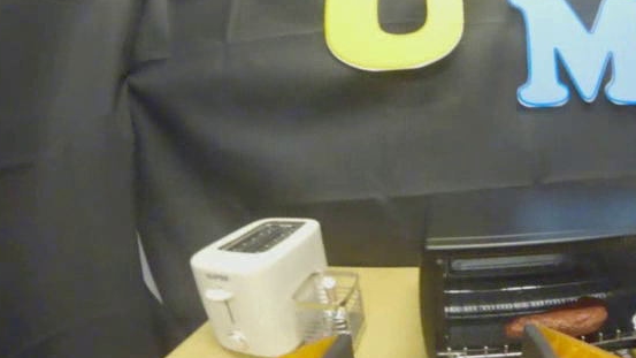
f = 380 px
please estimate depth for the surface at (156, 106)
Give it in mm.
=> 850 mm
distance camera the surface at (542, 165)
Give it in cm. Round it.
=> 66 cm
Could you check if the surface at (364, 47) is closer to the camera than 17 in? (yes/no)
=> no
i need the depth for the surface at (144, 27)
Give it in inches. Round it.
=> 32 in
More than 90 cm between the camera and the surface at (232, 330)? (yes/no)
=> no
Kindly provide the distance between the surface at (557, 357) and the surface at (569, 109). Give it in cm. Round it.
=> 73 cm
